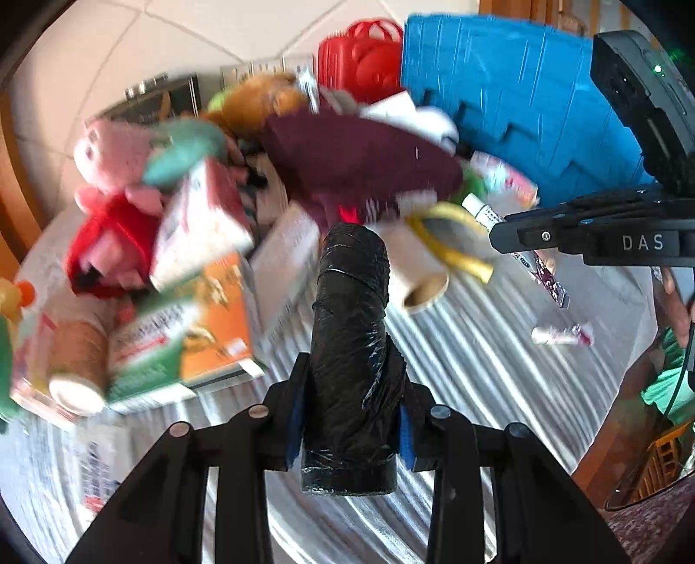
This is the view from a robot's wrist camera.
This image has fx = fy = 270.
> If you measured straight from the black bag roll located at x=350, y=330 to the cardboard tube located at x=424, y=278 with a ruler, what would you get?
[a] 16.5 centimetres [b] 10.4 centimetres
[b] 10.4 centimetres
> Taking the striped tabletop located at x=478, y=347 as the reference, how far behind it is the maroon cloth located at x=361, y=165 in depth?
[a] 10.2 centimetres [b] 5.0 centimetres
[b] 5.0 centimetres
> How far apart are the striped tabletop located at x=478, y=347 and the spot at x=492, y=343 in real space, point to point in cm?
1.6 centimetres
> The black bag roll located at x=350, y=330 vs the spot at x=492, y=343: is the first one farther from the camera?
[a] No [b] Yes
[a] No
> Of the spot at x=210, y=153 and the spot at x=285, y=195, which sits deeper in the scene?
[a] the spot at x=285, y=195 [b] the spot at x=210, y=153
[a] the spot at x=285, y=195
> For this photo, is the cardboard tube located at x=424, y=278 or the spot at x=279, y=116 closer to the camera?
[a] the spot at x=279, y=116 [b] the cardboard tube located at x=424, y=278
[b] the cardboard tube located at x=424, y=278
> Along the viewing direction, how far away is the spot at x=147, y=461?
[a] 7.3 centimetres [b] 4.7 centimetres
[b] 4.7 centimetres
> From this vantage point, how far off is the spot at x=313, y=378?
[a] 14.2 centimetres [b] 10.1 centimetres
[b] 10.1 centimetres
